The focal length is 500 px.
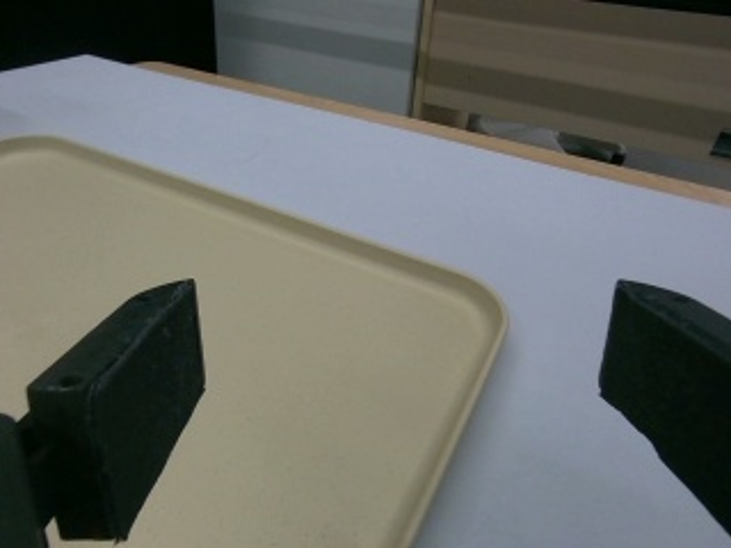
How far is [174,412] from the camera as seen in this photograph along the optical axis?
8.3 cm

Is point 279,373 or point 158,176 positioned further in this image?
point 158,176

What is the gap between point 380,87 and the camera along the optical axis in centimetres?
150.8

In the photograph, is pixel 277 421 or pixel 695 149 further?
pixel 695 149

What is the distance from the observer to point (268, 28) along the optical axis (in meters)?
1.57

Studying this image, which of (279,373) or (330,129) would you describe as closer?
(279,373)

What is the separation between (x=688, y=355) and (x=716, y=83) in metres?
1.40

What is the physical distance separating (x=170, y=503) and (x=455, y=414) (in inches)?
4.15

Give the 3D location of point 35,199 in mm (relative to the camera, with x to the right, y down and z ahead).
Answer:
(-210, -47, 311)

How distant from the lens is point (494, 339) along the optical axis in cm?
22.4

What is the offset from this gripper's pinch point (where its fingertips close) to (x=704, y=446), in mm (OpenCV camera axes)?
(45, 20, -36)

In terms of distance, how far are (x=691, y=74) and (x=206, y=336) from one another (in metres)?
1.36

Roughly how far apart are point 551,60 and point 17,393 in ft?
4.62

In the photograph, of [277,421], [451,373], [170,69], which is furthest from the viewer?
[170,69]

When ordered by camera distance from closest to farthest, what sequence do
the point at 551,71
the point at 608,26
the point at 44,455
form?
1. the point at 44,455
2. the point at 608,26
3. the point at 551,71

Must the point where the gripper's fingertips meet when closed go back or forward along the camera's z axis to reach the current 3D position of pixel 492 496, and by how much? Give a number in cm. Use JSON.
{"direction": "forward", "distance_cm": 5.8}

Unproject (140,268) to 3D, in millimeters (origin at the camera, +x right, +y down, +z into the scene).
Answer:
(-119, -3, 260)

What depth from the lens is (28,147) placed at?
36.3 centimetres

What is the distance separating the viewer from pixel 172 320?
3.26 inches

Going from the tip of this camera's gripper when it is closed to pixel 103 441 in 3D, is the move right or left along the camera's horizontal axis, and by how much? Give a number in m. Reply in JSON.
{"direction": "left", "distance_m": 0.041}

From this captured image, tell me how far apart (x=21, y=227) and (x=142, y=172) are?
82mm

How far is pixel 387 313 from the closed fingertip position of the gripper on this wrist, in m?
0.13

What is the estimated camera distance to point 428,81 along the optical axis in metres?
1.48

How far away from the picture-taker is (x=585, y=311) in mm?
256

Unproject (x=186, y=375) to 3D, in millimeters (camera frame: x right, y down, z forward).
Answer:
(-32, 18, 87)

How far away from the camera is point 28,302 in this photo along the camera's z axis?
23.3 cm

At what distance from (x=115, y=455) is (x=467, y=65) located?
150.7cm
